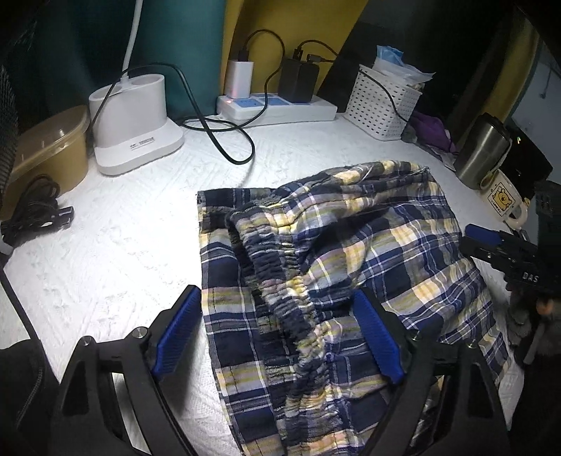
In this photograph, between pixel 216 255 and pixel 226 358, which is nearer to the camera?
pixel 226 358

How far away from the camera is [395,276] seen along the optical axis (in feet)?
0.377

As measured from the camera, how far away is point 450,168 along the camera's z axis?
1.134ft

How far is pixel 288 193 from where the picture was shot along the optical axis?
0.113 metres

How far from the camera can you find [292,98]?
27.4 centimetres

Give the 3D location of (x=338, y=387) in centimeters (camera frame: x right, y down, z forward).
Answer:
(2.9, 7.4, 8.1)

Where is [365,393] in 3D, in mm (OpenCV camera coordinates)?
(42, 78, 77)

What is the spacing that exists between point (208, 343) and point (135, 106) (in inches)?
8.95

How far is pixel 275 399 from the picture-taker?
0.277 feet

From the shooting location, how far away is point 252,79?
256 mm

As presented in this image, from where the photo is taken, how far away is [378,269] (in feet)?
0.379

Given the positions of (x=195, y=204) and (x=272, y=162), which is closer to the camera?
(x=195, y=204)

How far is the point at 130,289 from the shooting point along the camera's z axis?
10.7cm

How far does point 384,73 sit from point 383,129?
0.332 feet

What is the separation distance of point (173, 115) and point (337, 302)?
0.917 feet

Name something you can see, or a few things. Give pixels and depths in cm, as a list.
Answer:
- navy-and-yellow plaid cotton pants (351, 253): 11.1 cm

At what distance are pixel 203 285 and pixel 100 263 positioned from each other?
0.265ft

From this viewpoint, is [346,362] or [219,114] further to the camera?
[219,114]
